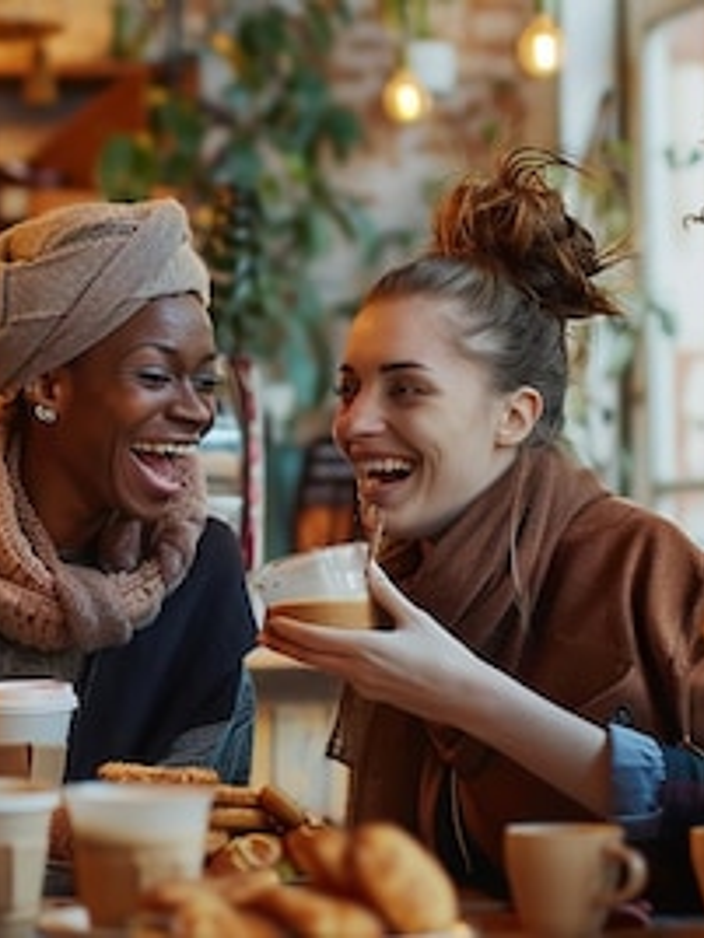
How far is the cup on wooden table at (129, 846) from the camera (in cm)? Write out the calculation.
Opposite edges: (62, 800), (212, 800)
Actual span: about 11.4 cm
Apparent span = 212 - 62 = 150 px
Focal length: about 2800 px
Distance from the camera = focal length * actual span / apparent span = 2800 * 11.4 / 150 = 212.8 cm
